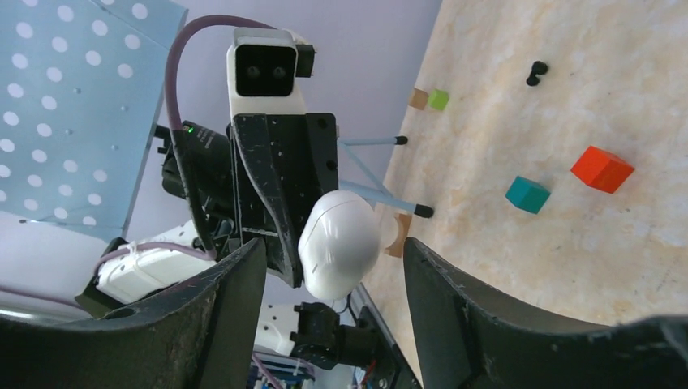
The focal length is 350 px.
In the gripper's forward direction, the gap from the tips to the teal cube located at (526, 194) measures 134 mm.
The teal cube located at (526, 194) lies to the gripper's right.
